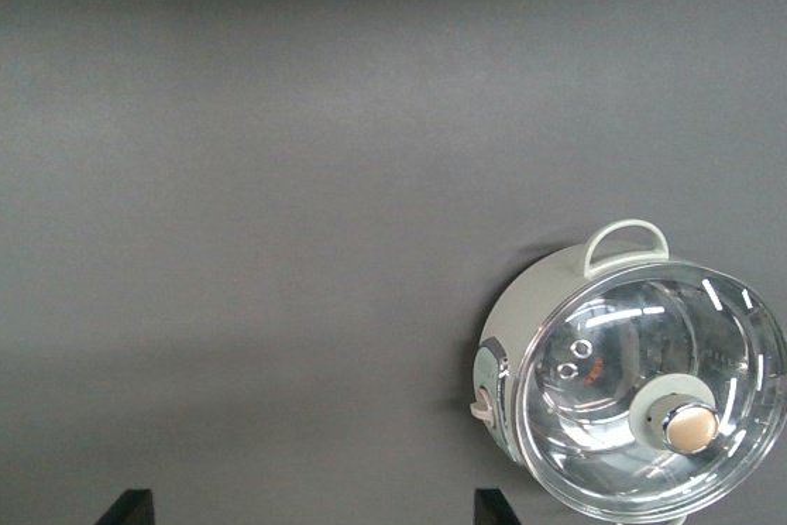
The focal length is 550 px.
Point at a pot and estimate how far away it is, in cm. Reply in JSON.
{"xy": [628, 366], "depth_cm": 54.6}
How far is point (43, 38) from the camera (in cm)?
51.8
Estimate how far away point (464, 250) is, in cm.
57.2
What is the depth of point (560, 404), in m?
0.547
